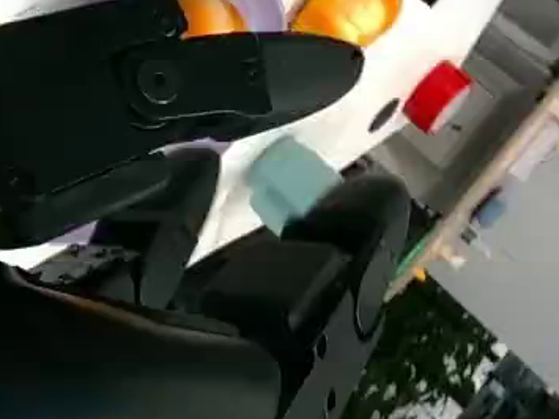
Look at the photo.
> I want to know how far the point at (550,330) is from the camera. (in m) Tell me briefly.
The point at (550,330) lies at roughly 2.550 meters from the camera.
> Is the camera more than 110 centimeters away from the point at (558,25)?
yes
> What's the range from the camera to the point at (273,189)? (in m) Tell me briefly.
The point at (273,189) sits 0.574 meters from the camera.
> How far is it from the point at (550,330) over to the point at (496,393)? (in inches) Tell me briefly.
The straight-line distance between the point at (550,330) and the point at (496,393) is 94.1 inches.
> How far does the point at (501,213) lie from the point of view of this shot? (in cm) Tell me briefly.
Seen from the camera, the point at (501,213) lies at a depth of 237.0 centimeters.
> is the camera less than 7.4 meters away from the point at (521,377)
yes
